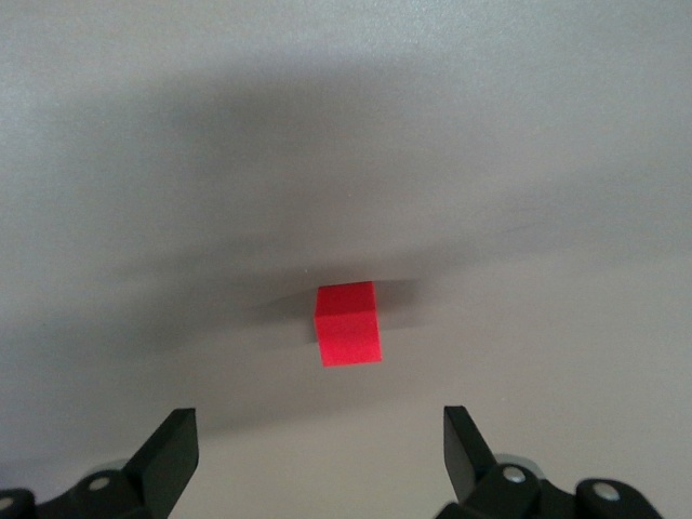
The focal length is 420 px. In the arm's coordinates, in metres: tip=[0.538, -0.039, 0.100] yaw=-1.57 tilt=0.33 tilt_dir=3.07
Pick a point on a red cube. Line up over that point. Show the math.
Red cube: pixel (349, 325)
Where the gripper would land: (331, 301)
Offset right in the image ~ 0.010 m
Offset up in the image ~ -0.010 m
Image right, in the arm's axes = (cos(yaw), sin(yaw)) = (cos(-1.57), sin(-1.57)) = (0.001, -1.000)
Image up, in the arm's axes = (-sin(yaw), cos(yaw)) = (1.000, 0.001)
Move = offset right * image right + offset up * image up = 0.010 * (0.001, -1.000) + (-0.010) * (1.000, 0.001) = (-0.010, -0.010) m
New position = tip + move = (0.538, -0.039) + (-0.010, -0.010) = (0.528, -0.049) m
Distance to move = sqrt((-0.010)**2 + (-0.010)**2) = 0.014 m
Already lined up (within 0.02 m)? 0.014 < 0.02, so yes
